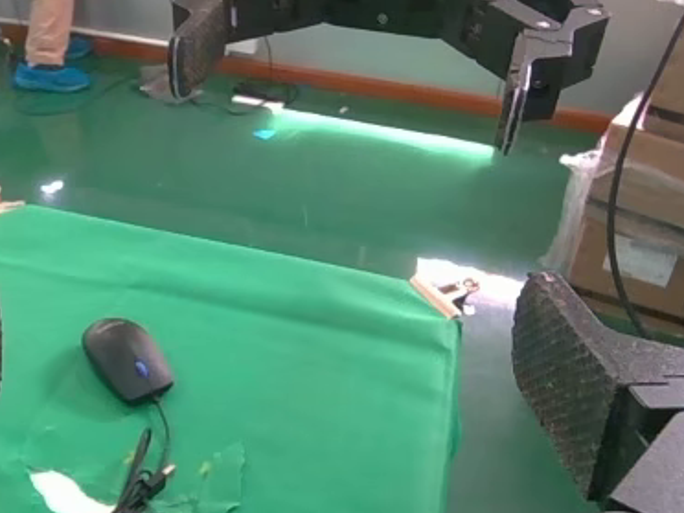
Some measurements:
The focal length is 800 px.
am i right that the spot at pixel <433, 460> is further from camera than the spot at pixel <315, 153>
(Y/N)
N

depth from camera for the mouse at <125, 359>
That's 70 centimetres.

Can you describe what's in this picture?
A wired computer mouse lies on a green cloth-covered surface with a clip at its corner, while black robotic gripper parts, stacked boxes and someone's feet in blue shoes appear around it over a shiny green floor.

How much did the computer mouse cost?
The photo can't tell me what the mouse cost.

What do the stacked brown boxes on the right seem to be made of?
Cardboard

